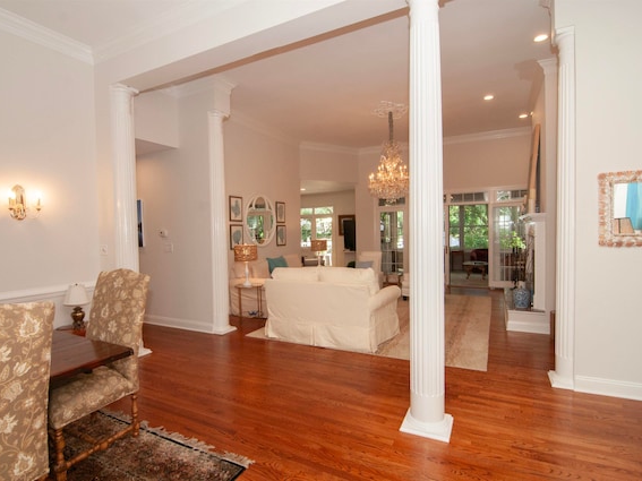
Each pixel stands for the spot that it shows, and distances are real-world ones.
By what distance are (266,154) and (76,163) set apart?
3.74 meters

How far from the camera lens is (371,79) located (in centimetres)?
517

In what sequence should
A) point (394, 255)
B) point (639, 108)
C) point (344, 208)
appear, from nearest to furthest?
point (639, 108) → point (394, 255) → point (344, 208)

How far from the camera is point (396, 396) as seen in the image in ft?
10.1

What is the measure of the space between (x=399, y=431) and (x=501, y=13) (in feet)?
13.1

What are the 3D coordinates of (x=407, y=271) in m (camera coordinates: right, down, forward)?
(2.16, 0.77, 9.02)

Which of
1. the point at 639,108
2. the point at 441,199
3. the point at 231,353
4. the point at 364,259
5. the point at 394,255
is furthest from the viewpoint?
the point at 394,255

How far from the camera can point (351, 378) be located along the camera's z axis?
11.4 ft

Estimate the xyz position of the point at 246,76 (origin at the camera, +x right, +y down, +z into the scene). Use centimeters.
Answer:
(-105, -230, 499)

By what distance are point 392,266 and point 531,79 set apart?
5.37 m

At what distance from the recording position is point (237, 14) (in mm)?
3200

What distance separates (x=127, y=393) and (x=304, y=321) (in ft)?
7.90

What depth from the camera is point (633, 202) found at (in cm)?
291

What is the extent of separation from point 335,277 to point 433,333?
1.92 meters

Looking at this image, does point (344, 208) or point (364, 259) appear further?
point (344, 208)

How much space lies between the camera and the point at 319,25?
299 centimetres

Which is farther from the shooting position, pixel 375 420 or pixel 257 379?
pixel 257 379

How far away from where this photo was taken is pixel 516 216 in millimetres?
8334

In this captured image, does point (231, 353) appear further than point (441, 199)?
Yes

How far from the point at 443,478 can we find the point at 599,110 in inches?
122

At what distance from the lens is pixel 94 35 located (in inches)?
152

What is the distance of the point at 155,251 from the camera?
5.72m

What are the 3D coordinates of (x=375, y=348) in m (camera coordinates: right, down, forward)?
(0.63, 1.26, 4.18)
